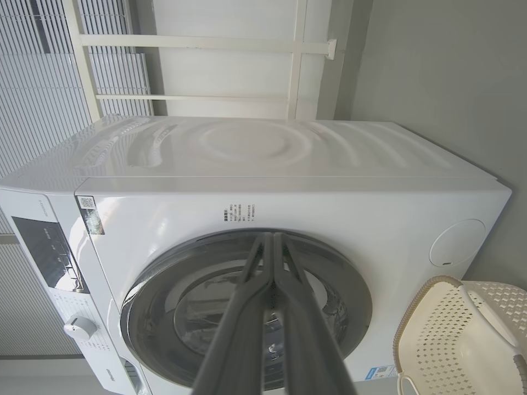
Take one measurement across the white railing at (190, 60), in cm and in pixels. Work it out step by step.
True span ≈ 89.8 cm
Opposite edges: (76, 60), (301, 60)
Span in the image = 301 - 76 = 225 px
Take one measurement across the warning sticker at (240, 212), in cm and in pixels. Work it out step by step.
True span ≈ 4.9 cm
Opposite edges: (223, 212), (255, 212)
Span in the image = 255 - 223 = 32 px
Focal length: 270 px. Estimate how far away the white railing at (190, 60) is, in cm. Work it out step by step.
Depth = focal length × true span / span in the image = 270 × 89.8 / 225 = 107.8 cm
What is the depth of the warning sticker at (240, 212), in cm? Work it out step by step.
Depth = focal length × true span / span in the image = 270 × 4.9 / 32 = 41.3 cm
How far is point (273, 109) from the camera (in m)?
1.288
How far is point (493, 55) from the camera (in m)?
0.491
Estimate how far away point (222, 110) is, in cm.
127.1
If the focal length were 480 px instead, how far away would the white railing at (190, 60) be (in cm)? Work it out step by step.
Depth = focal length × true span / span in the image = 480 × 89.8 / 225 = 191.6 cm
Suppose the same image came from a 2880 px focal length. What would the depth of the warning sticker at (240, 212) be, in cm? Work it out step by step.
Depth = focal length × true span / span in the image = 2880 × 4.9 / 32 = 441.0 cm
